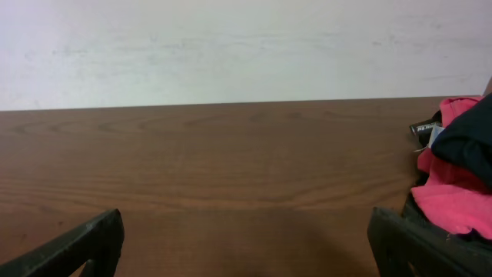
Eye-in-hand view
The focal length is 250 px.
1. Would the gripper have to move left or right to meet the fabric near [453, 199]?
right
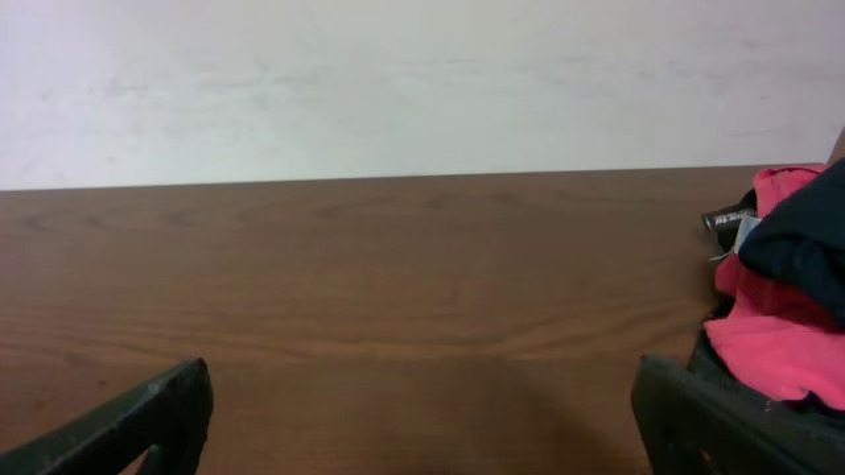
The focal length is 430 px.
2. Would the gripper have to move left or right to meet the fabric near [779, 338]?
right
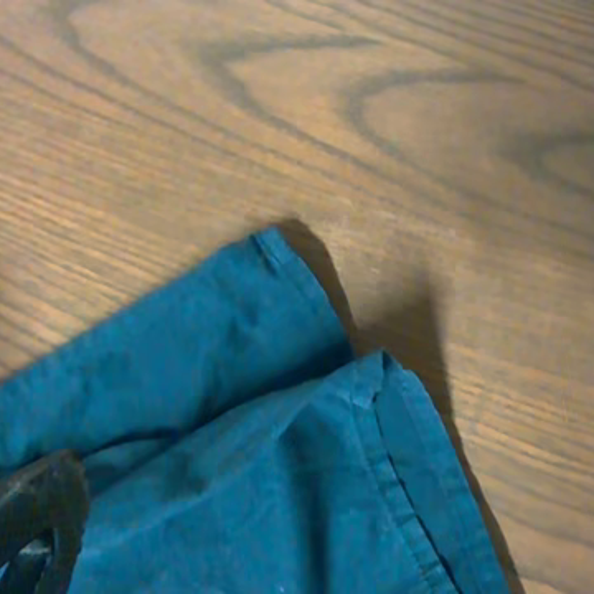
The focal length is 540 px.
3. Would the gripper have to move left or right to meet the fabric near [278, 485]?
left
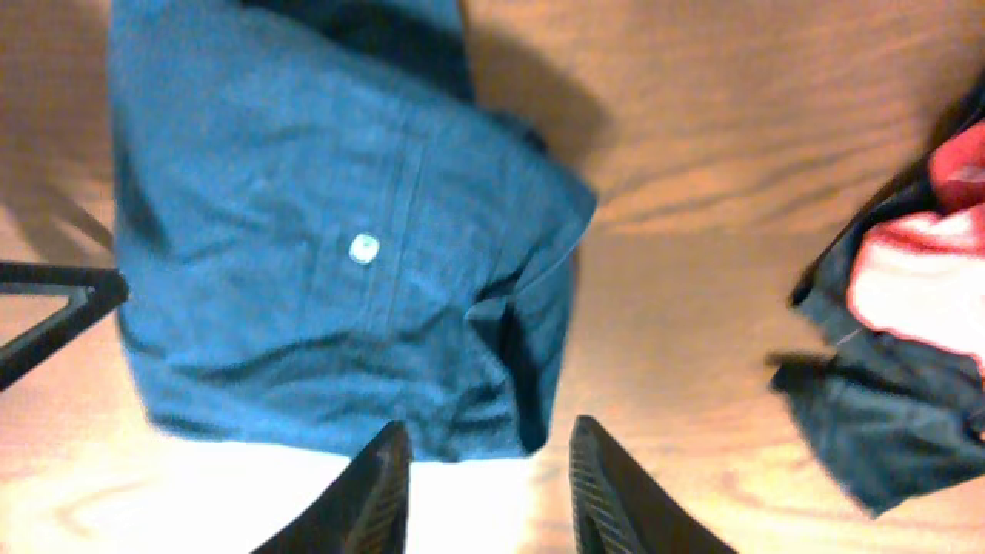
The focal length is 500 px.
4. Would the gripper have to move left or right to meet the fabric near [354, 216]?
left
